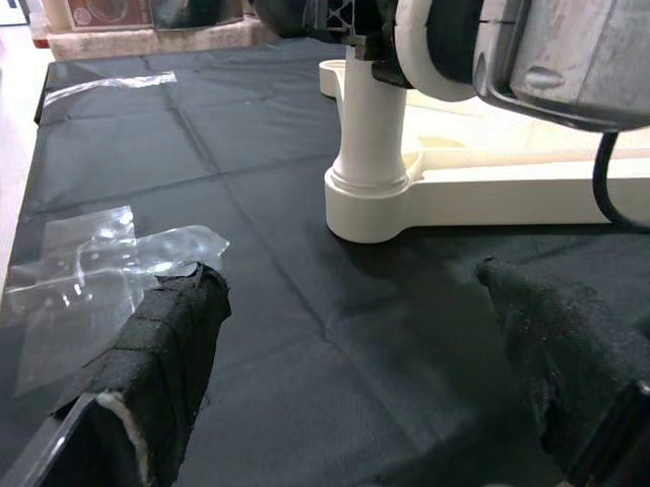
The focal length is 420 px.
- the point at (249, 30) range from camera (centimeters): 112.4
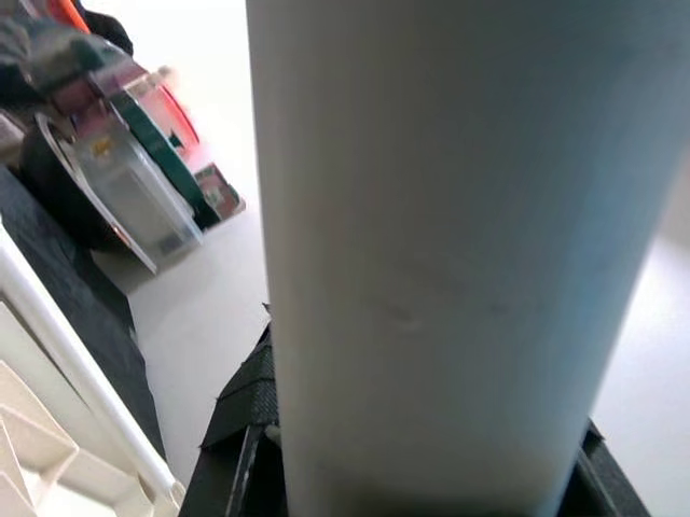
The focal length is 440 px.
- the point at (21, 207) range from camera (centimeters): 77.4
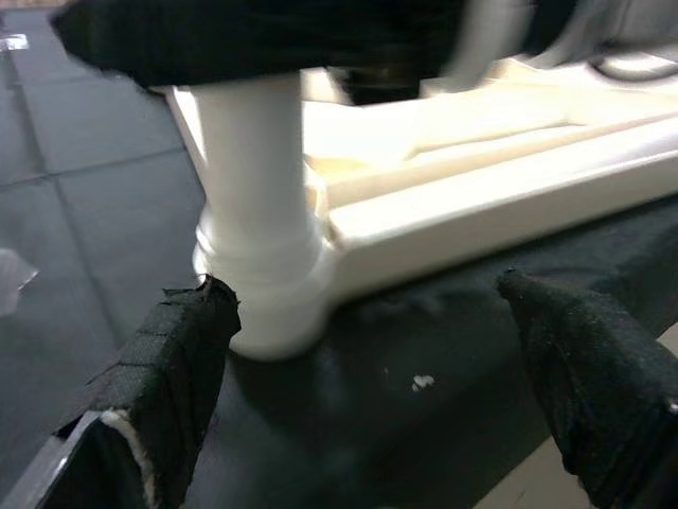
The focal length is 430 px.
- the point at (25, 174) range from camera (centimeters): 28.2
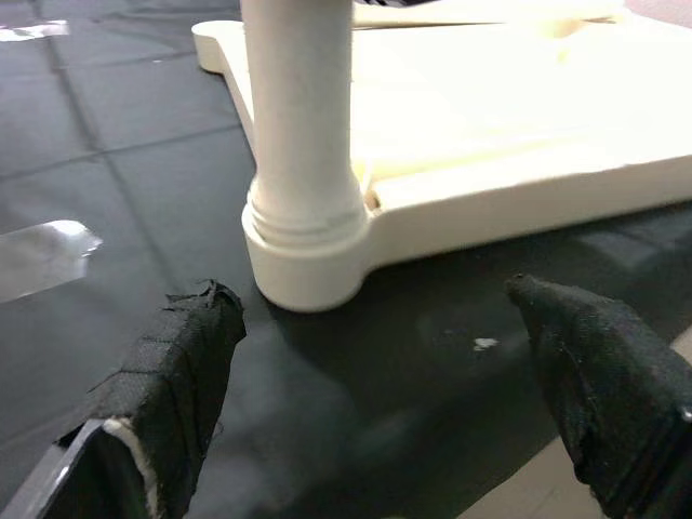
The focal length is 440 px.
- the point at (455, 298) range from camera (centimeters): 19.6
